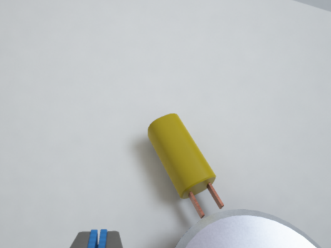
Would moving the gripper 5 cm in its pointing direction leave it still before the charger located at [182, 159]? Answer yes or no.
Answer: Yes
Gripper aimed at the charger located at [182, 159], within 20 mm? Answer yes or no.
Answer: No
